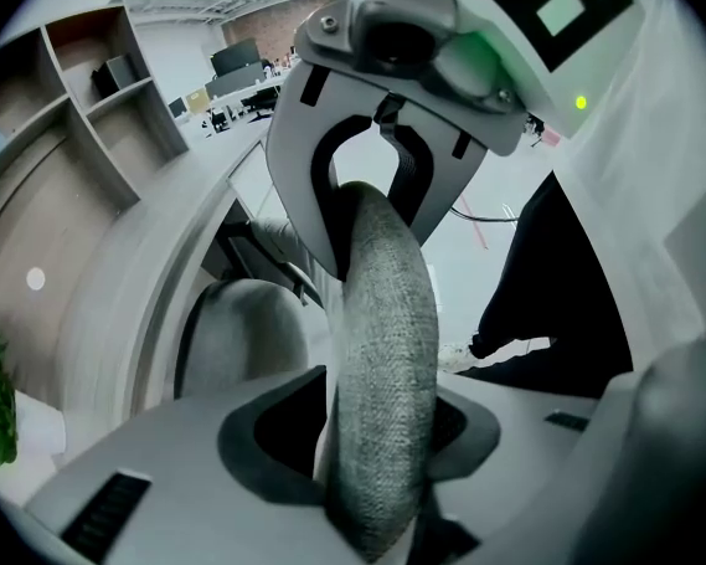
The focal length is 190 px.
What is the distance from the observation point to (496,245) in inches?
39.42

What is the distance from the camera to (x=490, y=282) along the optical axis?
90.0cm

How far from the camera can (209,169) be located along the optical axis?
0.310m

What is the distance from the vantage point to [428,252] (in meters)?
1.033

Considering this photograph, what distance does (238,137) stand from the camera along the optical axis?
0.390 meters

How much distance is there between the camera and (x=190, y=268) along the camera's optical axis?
0.829 ft

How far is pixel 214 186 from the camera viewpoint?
10.78 inches

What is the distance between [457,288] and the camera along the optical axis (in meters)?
0.916

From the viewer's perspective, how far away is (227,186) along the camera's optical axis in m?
0.328

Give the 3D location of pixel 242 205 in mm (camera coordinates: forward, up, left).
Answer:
(391, 184, 267)
